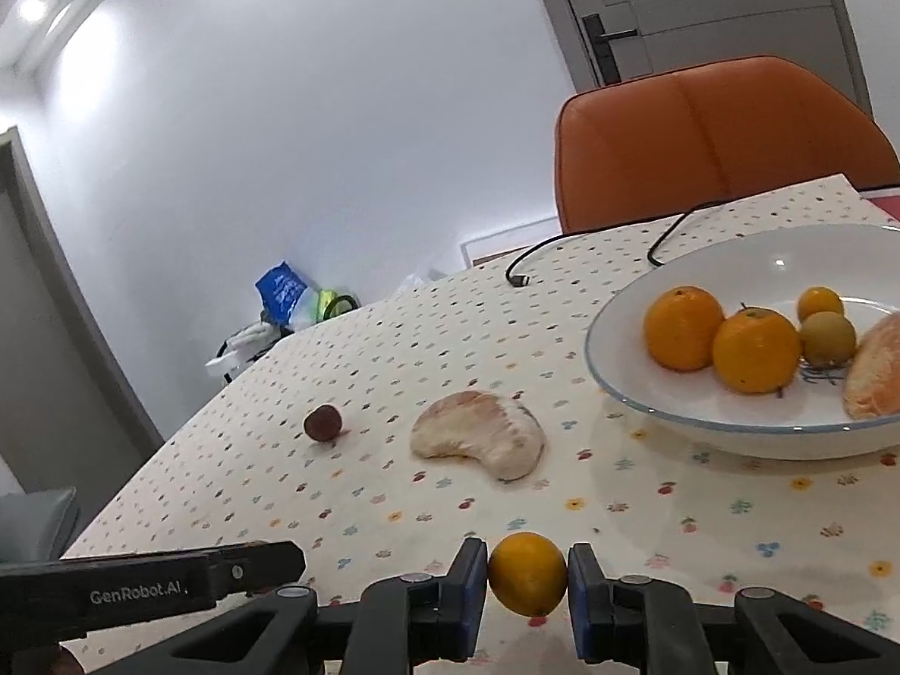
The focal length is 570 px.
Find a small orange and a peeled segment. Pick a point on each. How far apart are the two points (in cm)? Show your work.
Small orange: pixel (681, 322), depth ≈ 25.3 cm
Peeled segment: pixel (487, 428), depth ≈ 26.9 cm
Gap in the image plane ≈ 10.3 cm
Depth gap = 26.9 − 25.3 = 1.6 cm
Total distance = √(gap in the image plane² + depth gap²) = √(10.3² + 1.6²) = 10.4 cm
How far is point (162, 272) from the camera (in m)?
2.082
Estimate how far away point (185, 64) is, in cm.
154.7
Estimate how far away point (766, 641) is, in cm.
7.2
